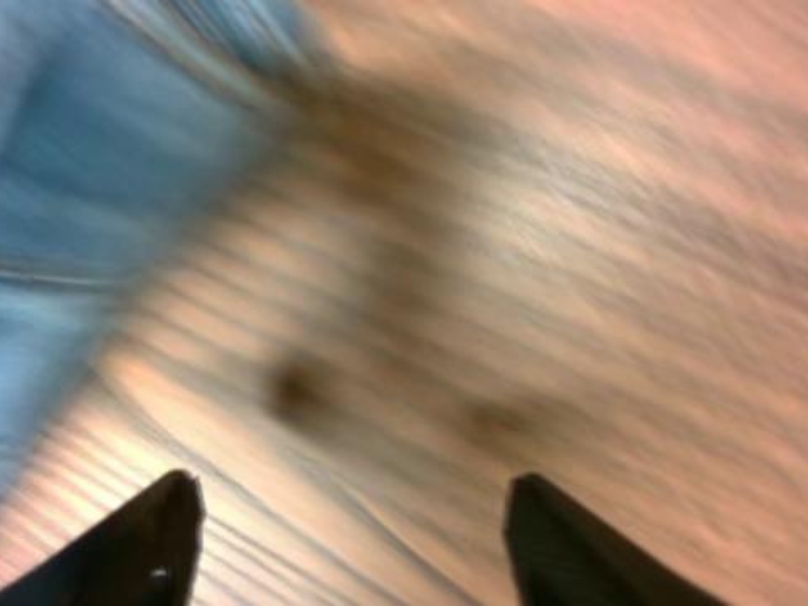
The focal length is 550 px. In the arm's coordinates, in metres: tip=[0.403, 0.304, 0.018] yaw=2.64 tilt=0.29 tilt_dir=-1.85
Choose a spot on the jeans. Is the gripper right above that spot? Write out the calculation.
Jeans: pixel (41, 125)
Spot straight below the gripper: (359, 445)
Error right in the picture ≈ -0.068 m
Error up in the picture ≈ 0.068 m
Picture right, in the arm's axes = (cos(yaw), sin(yaw)) = (cos(2.64), sin(2.64)) = (-0.877, 0.481)
Picture up, in the arm's axes = (-sin(yaw), cos(yaw)) = (-0.481, -0.877)
Move = error right × picture right + error up × picture up = -0.068 × (-0.877, 0.481) + 0.068 × (-0.481, -0.877) = (0.027, -0.092) m
Target = tip + move = (0.403, 0.304) + (0.027, -0.092) = (0.430, 0.212) m
Distance to move = √(0.027² + (-0.092)²) = 0.096 m
Lined up (within 0.02 m)? 0.096 ≥ 0.02, so no
